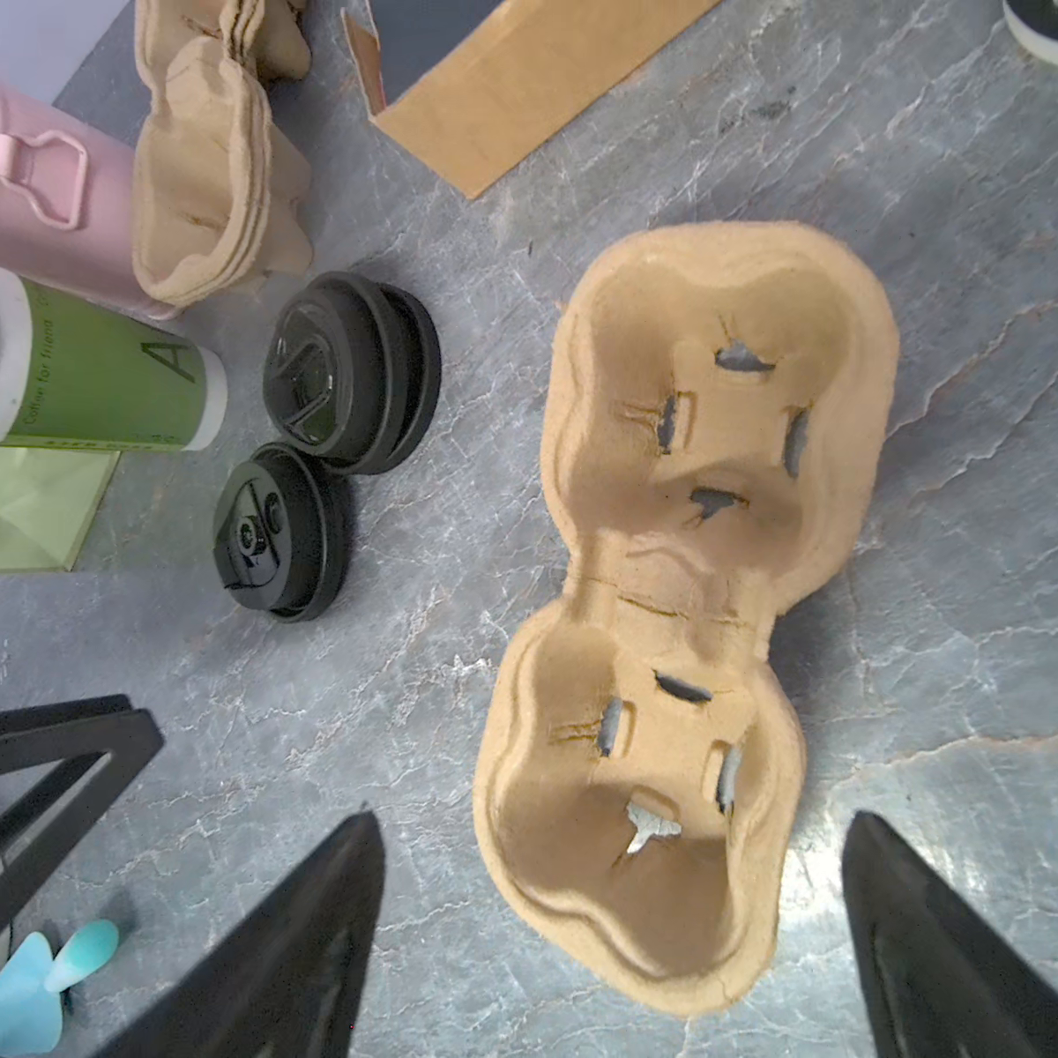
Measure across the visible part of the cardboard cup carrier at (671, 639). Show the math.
Actual size: about 21.3 cm
Edge pixels: (606, 983), (751, 222)
Size in pixels = sqrt((751 - 606)^2 + (983 - 222)^2) = 775 px
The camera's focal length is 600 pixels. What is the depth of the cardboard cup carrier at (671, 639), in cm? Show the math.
Distance from the camera = focal length * actual size / size in pixels = 600 * 21.3 / 775 = 16.5 cm
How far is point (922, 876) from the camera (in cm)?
7.7
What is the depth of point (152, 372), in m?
0.324
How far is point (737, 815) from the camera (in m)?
0.173
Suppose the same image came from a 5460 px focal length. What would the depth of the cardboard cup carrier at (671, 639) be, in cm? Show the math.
Distance from the camera = focal length * actual size / size in pixels = 5460 * 21.3 / 775 = 150.1 cm
